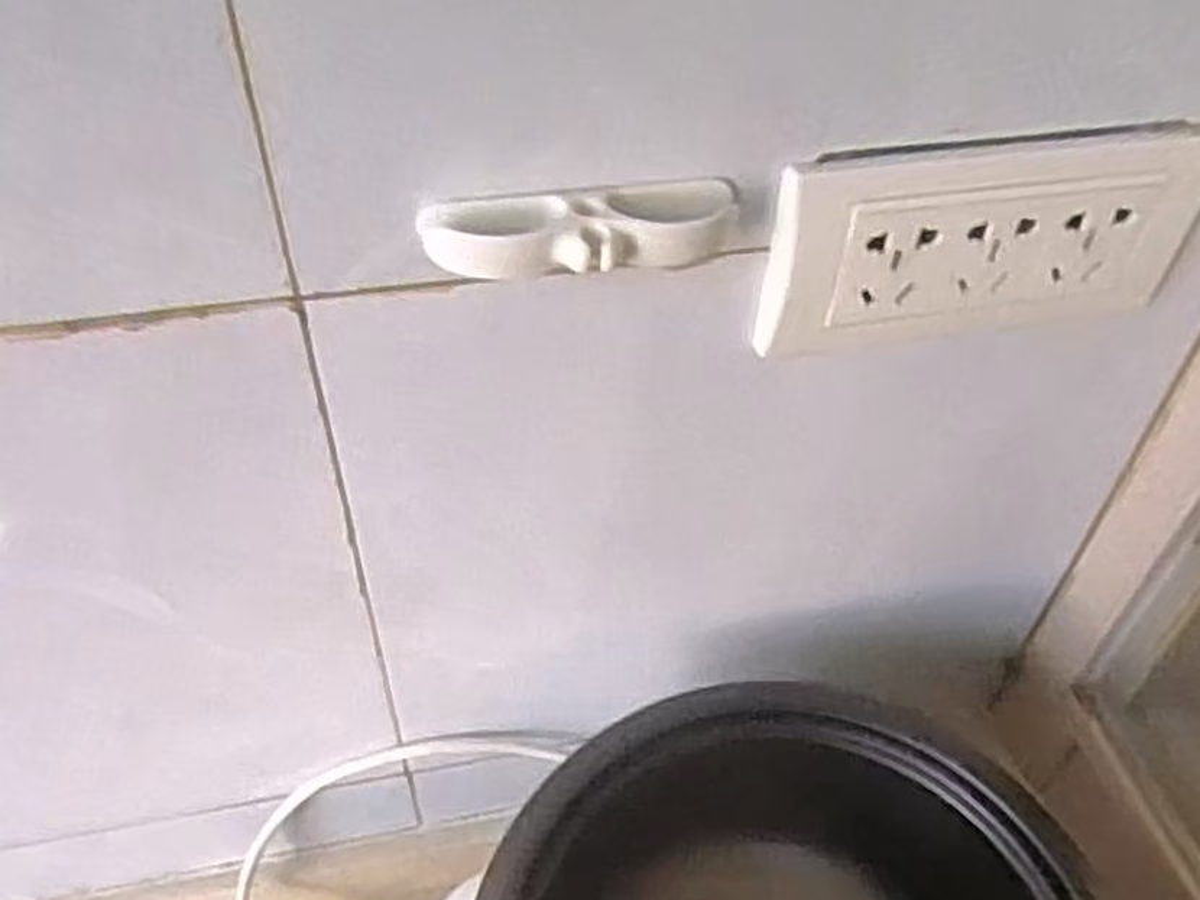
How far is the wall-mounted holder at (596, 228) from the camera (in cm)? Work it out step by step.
Endpoints: (419, 240), (738, 216)
True size: about 9.2 cm
Apparent size = sqrt((738 - 419)^2 + (240 - 216)^2) = 320 px
Focal length: about 1030 px
Depth = focal length * true size / apparent size = 1030 * 9.2 / 320 = 29.6 cm
